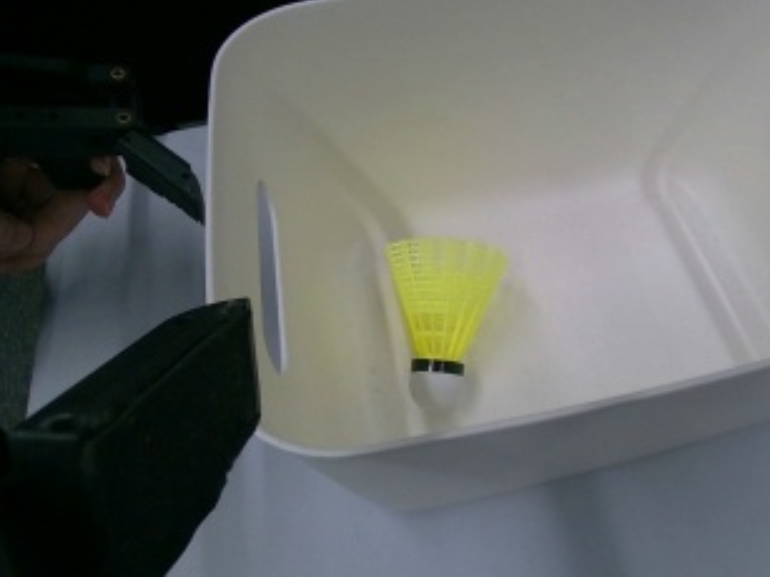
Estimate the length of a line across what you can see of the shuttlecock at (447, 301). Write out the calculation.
Actual size ≈ 8.7 cm
Edges: (447, 239), (447, 407)
Size in the image = 407 - 239 = 168 px
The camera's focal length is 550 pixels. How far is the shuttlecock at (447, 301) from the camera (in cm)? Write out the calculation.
Distance from the camera = focal length × actual size / size in the image = 550 × 8.7 / 168 = 28.5 cm
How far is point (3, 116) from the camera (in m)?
0.20
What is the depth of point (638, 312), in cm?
30.5
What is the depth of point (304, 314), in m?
0.23
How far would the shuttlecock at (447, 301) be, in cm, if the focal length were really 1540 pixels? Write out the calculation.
Distance from the camera = focal length × actual size / size in the image = 1540 × 8.7 / 168 = 79.7 cm
